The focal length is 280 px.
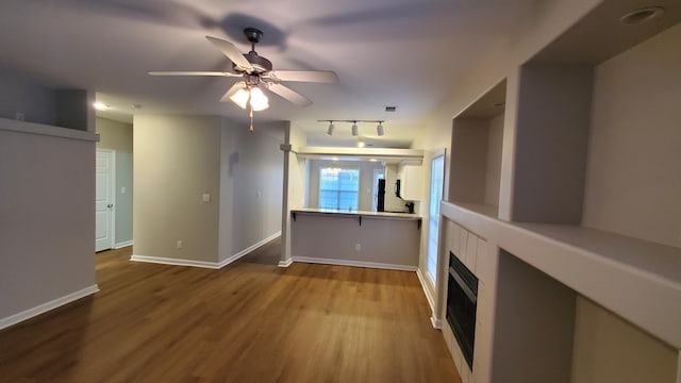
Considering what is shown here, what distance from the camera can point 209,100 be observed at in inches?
143

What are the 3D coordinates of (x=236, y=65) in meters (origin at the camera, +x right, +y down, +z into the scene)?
(-0.69, -0.84, 1.89)

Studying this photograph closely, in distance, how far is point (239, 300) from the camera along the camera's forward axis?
3459 millimetres

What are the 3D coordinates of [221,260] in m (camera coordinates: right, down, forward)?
(-1.96, 1.13, 4.68)

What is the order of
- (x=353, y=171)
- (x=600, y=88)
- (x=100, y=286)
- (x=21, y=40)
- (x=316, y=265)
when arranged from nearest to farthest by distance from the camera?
(x=600, y=88) → (x=21, y=40) → (x=100, y=286) → (x=316, y=265) → (x=353, y=171)

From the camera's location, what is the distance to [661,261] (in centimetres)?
77

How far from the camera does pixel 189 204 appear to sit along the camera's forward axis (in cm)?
459

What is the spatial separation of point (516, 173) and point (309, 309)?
2681mm

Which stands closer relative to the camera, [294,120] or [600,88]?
[600,88]

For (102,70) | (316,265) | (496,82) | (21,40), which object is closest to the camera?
(496,82)

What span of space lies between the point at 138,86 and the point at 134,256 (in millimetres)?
3059

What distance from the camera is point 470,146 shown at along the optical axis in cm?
262

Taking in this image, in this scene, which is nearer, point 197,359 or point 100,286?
point 197,359

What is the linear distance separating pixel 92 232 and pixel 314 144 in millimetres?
4809

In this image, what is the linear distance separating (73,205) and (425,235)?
4.57 m

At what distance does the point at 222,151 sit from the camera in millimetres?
4566

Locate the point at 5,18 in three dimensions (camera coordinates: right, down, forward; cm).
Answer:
(-216, -112, 183)

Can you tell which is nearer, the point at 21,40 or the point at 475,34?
the point at 475,34

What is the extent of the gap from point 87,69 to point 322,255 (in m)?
3.92

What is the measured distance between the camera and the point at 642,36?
1077mm

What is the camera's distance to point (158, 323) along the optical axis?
113 inches

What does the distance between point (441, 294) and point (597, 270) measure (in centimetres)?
230

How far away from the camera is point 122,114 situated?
15.5ft
